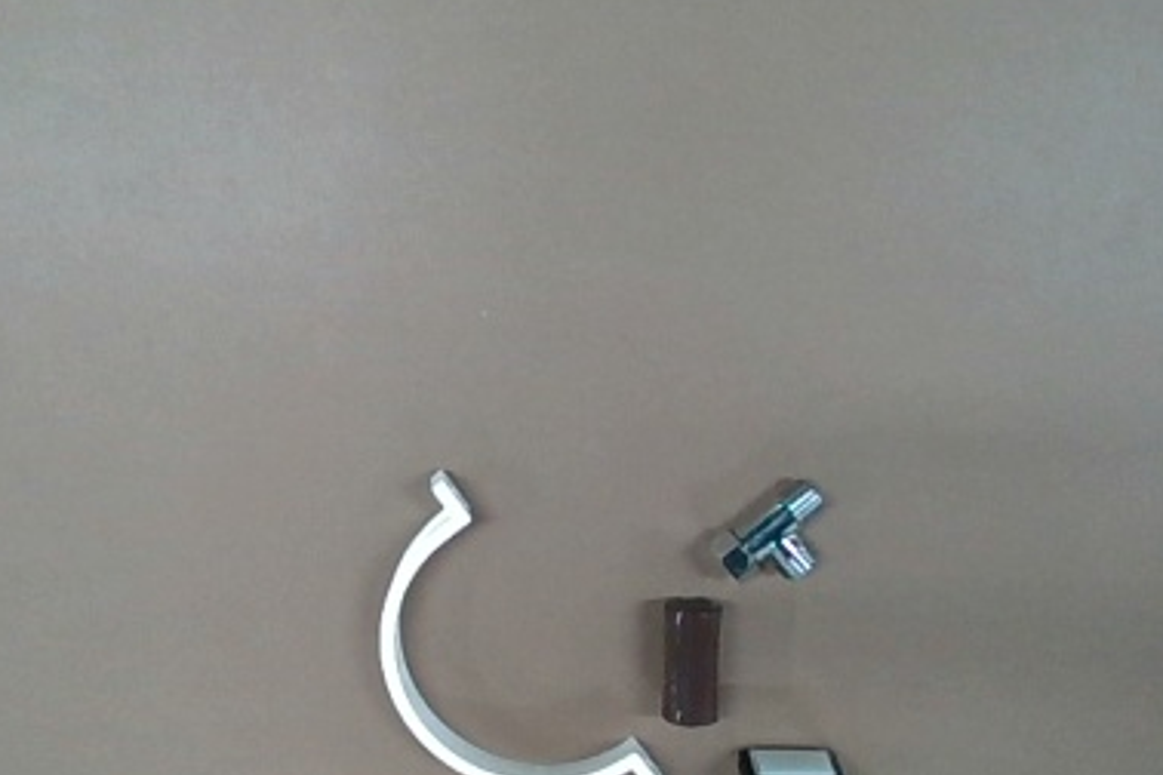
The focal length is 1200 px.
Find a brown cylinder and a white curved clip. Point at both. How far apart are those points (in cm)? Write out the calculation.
Brown cylinder: at (687, 616), depth ≈ 59.5 cm
White curved clip: at (469, 761), depth ≈ 62.5 cm
Gap in the image plane ≈ 13.4 cm
Depth gap = 62.5 - 59.5 = 3.0 cm
Straight-line distance = sqrt(gap in the image plane^2 + depth gap^2) = sqrt(13.4^2 + 3.0^2) = 13.7 cm
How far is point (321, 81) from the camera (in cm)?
57.7
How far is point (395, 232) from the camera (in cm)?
59.0
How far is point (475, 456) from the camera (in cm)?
61.0
